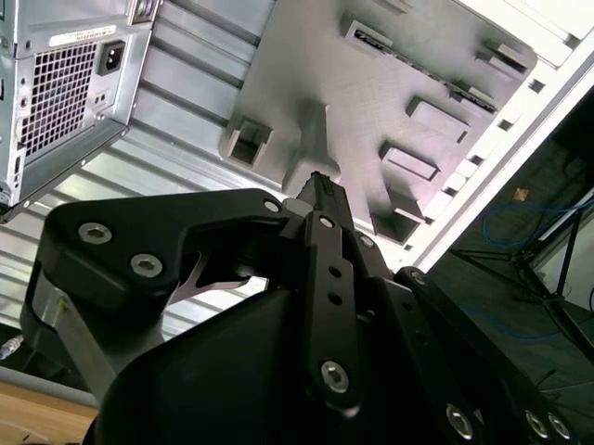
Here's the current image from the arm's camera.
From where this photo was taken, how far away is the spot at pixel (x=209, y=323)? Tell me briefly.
From the lens, the spot at pixel (x=209, y=323) is about 74 mm away.
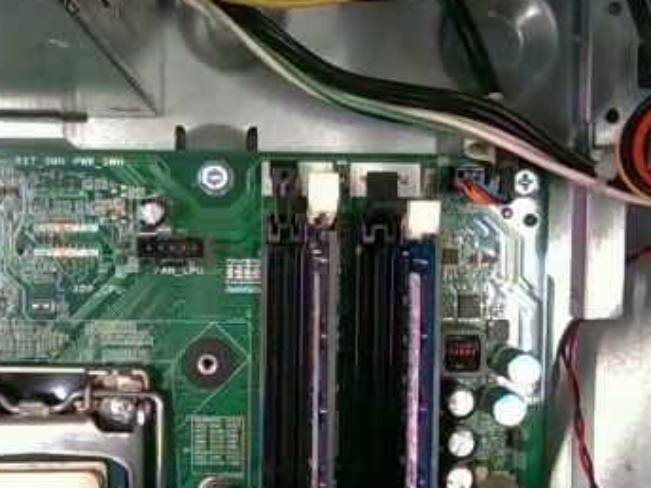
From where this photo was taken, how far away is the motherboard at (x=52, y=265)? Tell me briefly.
From the lens, the motherboard at (x=52, y=265) is about 170 mm away.
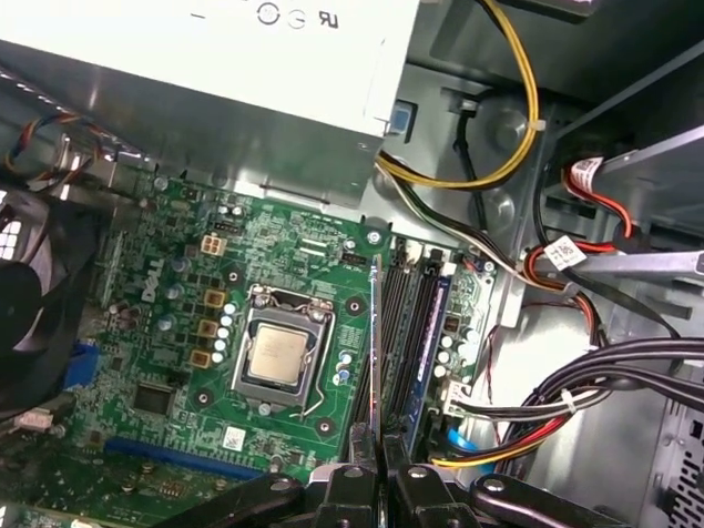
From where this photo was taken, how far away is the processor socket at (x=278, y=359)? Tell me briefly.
From the lens, the processor socket at (x=278, y=359) is about 257 mm away.
